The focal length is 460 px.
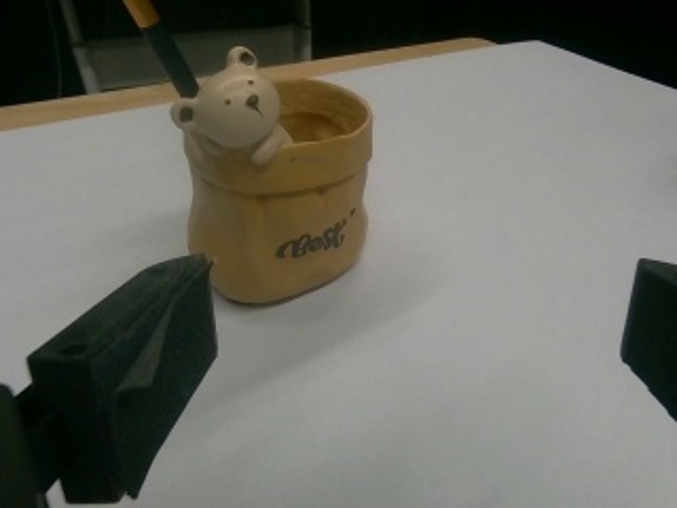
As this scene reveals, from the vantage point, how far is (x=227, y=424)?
0.168 meters

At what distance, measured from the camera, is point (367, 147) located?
0.192 meters

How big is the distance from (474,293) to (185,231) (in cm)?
15.6

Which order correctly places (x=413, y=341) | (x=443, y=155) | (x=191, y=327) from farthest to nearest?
(x=443, y=155) > (x=413, y=341) > (x=191, y=327)

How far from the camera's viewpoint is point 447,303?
0.217m

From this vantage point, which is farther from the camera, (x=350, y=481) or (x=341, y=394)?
(x=341, y=394)

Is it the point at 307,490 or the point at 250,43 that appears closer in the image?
the point at 307,490

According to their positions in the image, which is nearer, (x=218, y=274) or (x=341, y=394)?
(x=341, y=394)

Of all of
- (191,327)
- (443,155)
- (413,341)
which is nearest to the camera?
(191,327)

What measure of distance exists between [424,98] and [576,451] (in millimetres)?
336

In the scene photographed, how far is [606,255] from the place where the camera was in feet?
0.819

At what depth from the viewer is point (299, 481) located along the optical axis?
153 millimetres

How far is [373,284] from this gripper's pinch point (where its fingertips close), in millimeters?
113

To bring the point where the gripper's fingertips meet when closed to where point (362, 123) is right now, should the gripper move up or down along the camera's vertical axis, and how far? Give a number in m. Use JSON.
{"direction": "up", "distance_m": 0.064}

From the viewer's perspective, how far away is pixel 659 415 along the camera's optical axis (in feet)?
0.563

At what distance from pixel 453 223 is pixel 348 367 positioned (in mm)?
121

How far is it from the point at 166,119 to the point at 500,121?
0.889 feet

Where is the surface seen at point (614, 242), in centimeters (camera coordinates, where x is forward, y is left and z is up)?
(25.9, -16.4, 0.7)

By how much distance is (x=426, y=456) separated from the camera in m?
0.159

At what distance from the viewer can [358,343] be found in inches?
7.76

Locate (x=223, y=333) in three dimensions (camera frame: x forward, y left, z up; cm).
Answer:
(20.0, 4.9, -3.4)

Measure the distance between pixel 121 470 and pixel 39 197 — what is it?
0.258 metres

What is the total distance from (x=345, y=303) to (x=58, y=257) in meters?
0.143

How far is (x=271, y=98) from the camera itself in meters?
0.154

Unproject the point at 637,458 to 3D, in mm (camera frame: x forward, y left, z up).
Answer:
(159, -109, -75)

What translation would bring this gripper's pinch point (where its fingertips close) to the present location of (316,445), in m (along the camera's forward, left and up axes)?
(0.050, 0.026, -0.060)

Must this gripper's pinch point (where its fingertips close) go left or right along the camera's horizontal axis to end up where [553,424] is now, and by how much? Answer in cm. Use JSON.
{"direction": "right", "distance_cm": 6.4}
